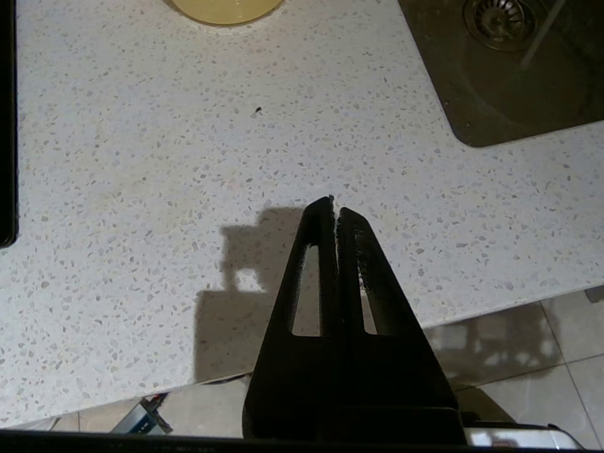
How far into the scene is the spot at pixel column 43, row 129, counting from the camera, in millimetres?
About 295 millimetres.
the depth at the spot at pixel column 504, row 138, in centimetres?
About 27.9 centimetres.
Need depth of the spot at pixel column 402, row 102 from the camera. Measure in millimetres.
About 292 millimetres.
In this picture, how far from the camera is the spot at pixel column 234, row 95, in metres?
About 0.300 metres.
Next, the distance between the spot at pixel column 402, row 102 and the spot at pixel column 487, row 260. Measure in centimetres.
About 12.4 centimetres.
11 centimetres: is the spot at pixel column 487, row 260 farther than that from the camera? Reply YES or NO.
YES.
